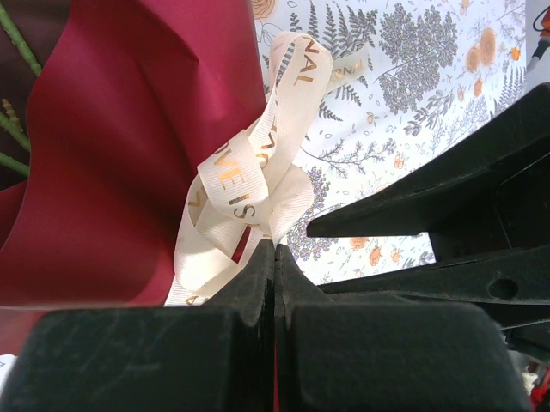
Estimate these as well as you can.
The ribbon at (249, 180) from the paper at (129, 154), distance in centimeters?
8.5
between the ribbon at (249, 180) and the paper at (129, 154) which is further from camera
paper
quick q: pixel (472, 249) under 7.5 cm from the cam?
no
Pixel (363, 273) or pixel (224, 190): which one is nearer the camera?
pixel (224, 190)
Are the camera and pixel (50, 93) separated by more than 7 cm?
yes
How far away does pixel (333, 384) sit from the point where this was shot in centimeters?
2.9
Find the depth of pixel (152, 362). [centimeters]
3.0
I want to know how far pixel (412, 59) is from the camera. [centimeters]
35.6
